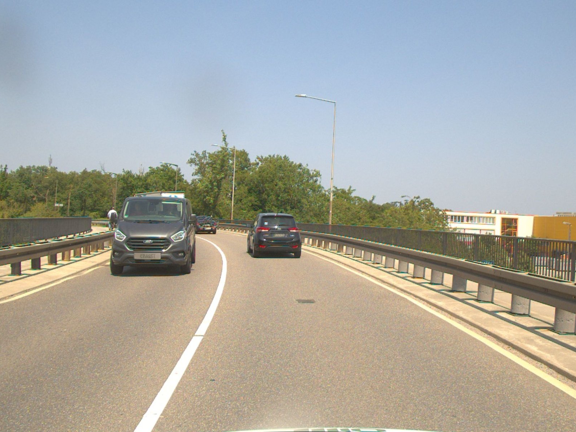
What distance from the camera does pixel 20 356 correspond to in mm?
6471

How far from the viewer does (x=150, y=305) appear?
1014 cm

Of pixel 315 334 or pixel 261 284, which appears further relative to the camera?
pixel 261 284

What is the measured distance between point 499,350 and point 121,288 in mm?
8194

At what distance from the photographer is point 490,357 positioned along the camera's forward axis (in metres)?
6.30

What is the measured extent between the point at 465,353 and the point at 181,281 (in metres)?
8.41

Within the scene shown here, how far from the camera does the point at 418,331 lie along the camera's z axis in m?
7.70

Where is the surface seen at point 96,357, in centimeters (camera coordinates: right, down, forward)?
(-209, 147, 643)

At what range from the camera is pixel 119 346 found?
6.97m

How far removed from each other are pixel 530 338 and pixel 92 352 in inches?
202

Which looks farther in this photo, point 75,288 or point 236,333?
point 75,288

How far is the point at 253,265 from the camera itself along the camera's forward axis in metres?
18.0

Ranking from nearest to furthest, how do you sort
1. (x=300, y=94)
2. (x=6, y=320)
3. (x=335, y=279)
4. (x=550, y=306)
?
(x=550, y=306), (x=6, y=320), (x=335, y=279), (x=300, y=94)

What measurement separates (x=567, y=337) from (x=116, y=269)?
12686 mm

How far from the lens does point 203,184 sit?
7103 cm

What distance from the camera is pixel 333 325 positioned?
812 centimetres

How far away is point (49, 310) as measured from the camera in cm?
959

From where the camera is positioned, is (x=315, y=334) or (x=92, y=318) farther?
(x=92, y=318)

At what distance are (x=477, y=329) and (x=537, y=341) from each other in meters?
1.08

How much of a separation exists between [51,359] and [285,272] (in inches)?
378

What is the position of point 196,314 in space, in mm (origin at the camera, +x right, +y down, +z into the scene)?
(-1410, 1455, 9043)

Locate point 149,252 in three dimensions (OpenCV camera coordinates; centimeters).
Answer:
(-359, 89, 1528)

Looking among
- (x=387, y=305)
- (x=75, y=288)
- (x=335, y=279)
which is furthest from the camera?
(x=335, y=279)
